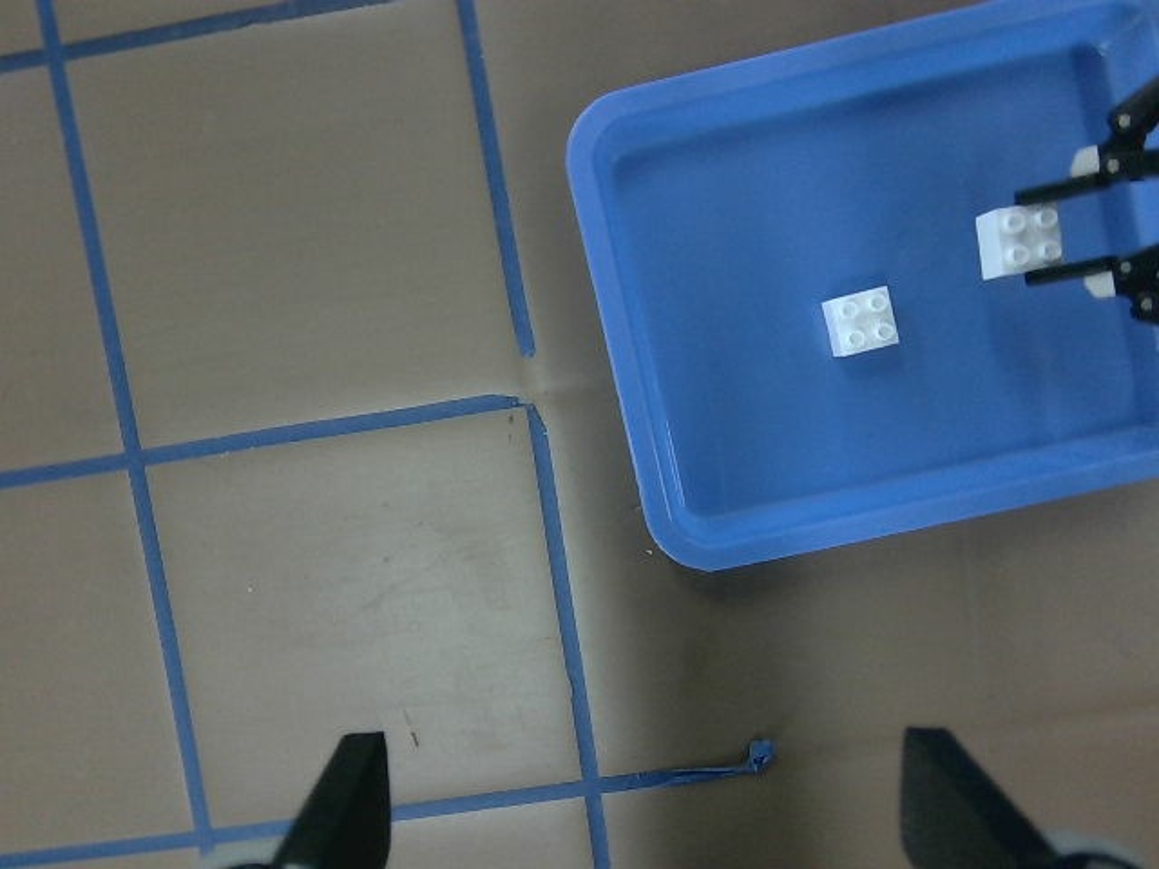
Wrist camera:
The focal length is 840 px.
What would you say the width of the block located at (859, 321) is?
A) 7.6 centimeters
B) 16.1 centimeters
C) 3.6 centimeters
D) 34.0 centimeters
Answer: C
